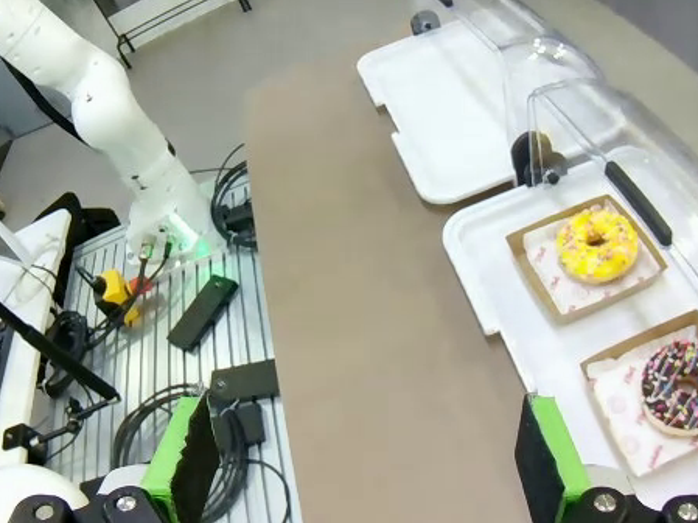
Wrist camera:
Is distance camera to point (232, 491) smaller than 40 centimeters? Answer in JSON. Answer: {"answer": false}
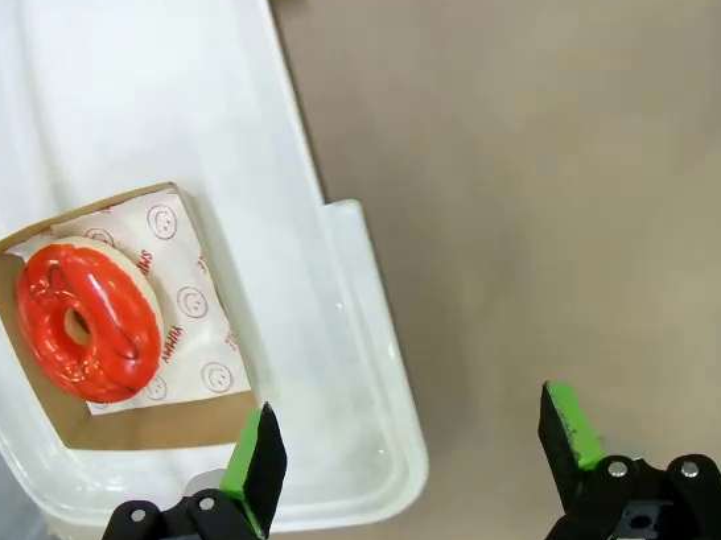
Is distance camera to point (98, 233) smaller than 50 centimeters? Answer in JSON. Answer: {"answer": true}
